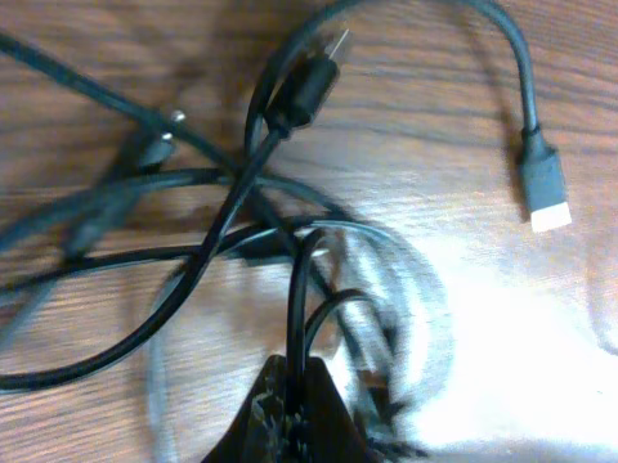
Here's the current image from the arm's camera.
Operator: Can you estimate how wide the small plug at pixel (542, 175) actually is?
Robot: 1.7 cm, roughly.
